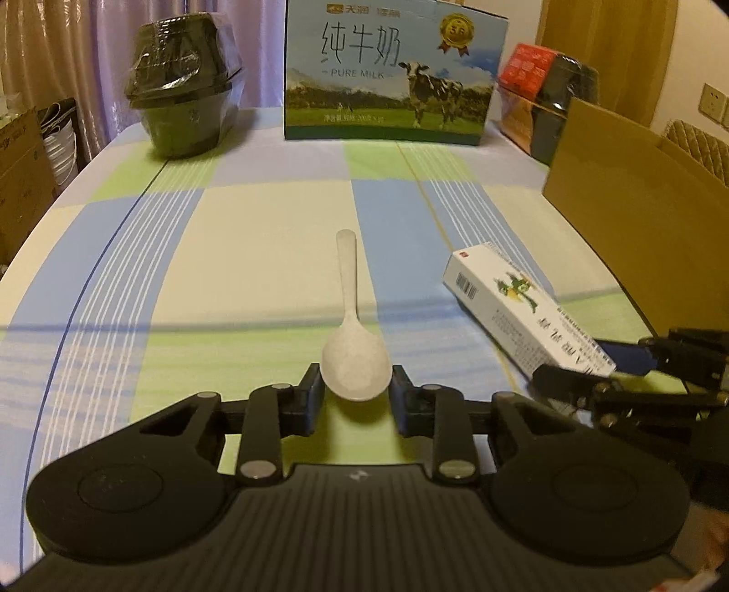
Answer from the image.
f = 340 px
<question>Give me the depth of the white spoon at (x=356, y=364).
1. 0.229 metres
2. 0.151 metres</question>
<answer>2. 0.151 metres</answer>
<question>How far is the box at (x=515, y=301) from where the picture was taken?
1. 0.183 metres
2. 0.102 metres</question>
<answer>1. 0.183 metres</answer>
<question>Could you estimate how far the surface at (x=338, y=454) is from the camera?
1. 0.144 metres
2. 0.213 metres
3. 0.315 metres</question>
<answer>1. 0.144 metres</answer>
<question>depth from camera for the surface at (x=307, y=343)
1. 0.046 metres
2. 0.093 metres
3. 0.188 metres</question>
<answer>3. 0.188 metres</answer>
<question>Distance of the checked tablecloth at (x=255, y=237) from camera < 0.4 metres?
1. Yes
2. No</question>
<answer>1. Yes</answer>
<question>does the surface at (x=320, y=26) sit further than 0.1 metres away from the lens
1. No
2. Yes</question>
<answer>2. Yes</answer>
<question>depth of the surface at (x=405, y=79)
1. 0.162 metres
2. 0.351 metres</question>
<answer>2. 0.351 metres</answer>
